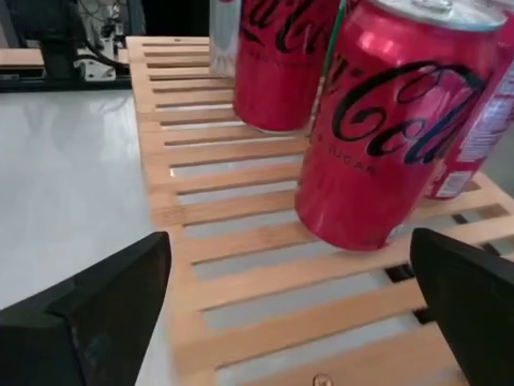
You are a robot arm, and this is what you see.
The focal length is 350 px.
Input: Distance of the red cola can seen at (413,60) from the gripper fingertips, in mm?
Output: around 85 millimetres
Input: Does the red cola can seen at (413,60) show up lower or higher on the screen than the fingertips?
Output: higher
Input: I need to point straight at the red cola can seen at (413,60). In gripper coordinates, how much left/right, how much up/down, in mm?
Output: right 47 millimetres, up 57 millimetres
